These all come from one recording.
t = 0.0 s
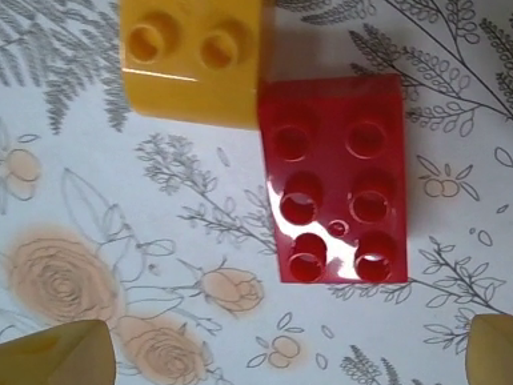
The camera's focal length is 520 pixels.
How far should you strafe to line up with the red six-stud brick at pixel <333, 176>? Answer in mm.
I'd say 10 millimeters right.
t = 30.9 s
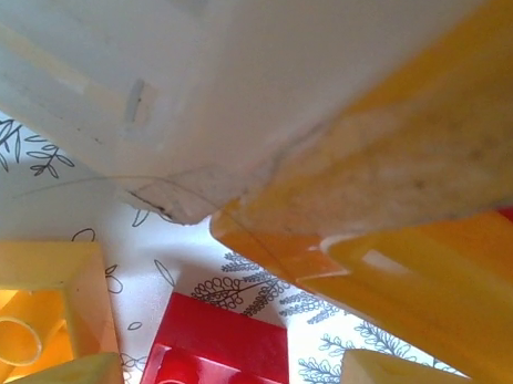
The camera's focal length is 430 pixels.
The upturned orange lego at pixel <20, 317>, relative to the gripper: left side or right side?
Left, as far as I can tell.
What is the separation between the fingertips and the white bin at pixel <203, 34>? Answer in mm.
Looks like 68 millimeters.
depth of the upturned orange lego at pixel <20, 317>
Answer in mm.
Its depth is about 92 millimeters.
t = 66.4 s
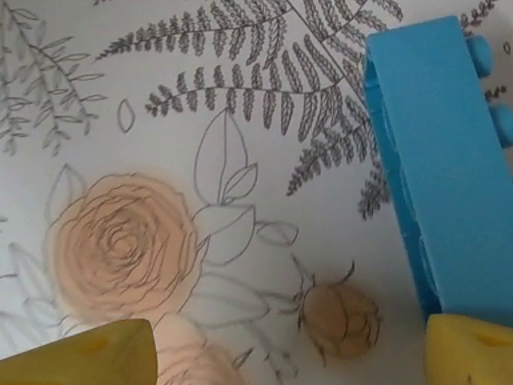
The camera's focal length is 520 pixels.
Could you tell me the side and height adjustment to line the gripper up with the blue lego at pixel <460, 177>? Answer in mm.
32 millimeters right and 24 millimeters up in the gripper frame.
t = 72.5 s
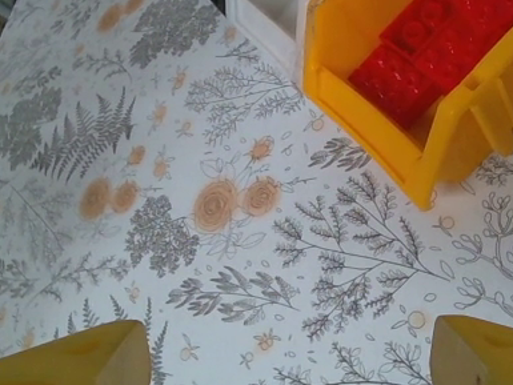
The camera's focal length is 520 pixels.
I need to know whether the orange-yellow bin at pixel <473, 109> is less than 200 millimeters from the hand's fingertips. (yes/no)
yes
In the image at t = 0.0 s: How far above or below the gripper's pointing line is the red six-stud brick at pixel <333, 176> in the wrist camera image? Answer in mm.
Moving 15 millimeters up aligns it.
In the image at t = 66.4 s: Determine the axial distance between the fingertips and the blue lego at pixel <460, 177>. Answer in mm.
16 millimeters or so.
